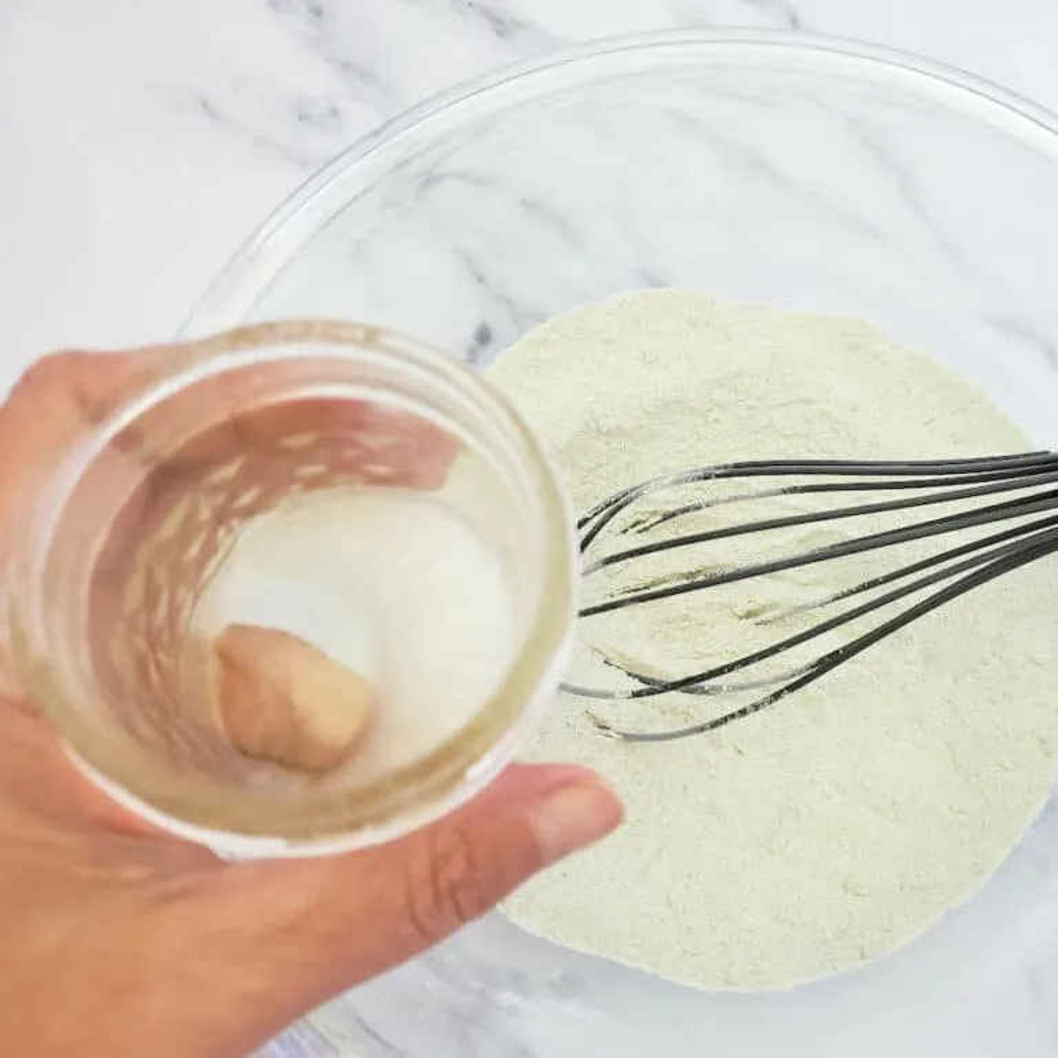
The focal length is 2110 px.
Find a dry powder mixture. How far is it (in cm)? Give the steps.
Position in the image: (828, 754)
Edge pixels: (732, 307), (828, 974)
Apparent span = sqrt((828 - 732)^2 + (974 - 307)^2) = 674 px
Actual span: about 16.5 cm
Depth = focal length * actual span / apparent span = 2110 * 16.5 / 674 = 51.7 cm
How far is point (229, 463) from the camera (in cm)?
43.9
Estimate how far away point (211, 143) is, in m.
0.592
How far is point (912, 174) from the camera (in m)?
0.560
